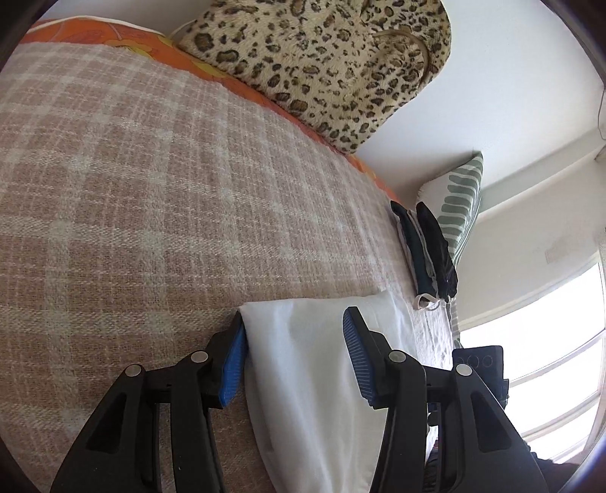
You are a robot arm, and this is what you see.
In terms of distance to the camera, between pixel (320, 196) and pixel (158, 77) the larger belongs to pixel (320, 196).
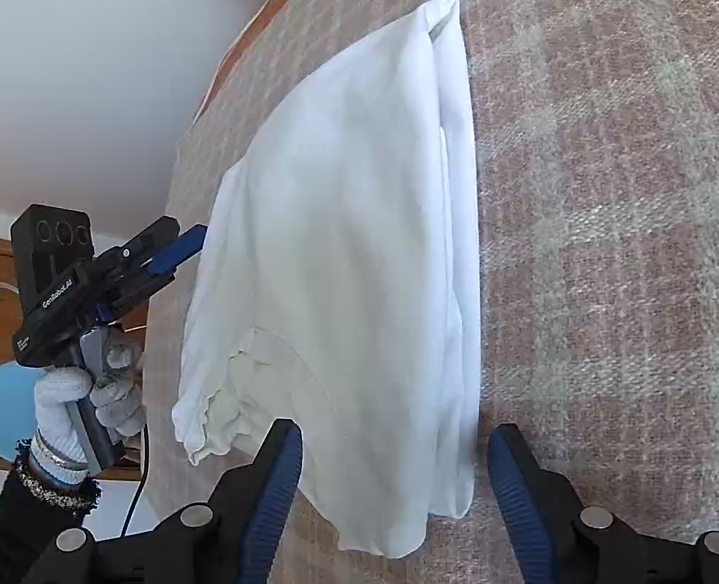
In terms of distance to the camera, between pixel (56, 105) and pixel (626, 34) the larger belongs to pixel (56, 105).
